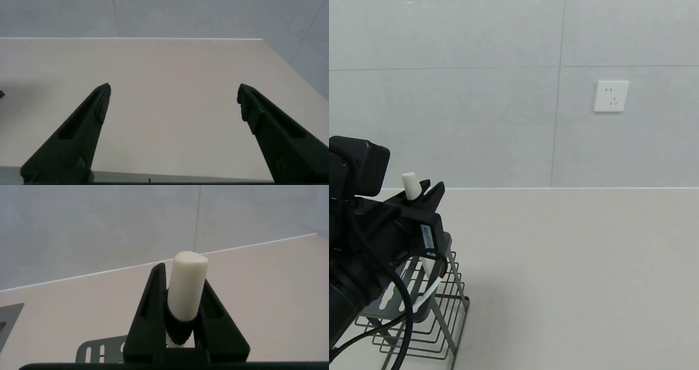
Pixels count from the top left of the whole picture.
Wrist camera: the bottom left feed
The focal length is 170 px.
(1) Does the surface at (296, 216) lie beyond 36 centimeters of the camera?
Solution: Yep.
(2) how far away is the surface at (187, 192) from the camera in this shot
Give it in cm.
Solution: 50.0 centimeters.
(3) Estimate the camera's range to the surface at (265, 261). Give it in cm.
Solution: 63.3 centimeters.
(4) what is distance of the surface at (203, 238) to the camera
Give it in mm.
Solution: 631 millimeters.
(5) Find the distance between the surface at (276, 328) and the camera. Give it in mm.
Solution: 428 millimeters.
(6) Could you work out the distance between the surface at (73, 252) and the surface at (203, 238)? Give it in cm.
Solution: 46.0 centimeters.
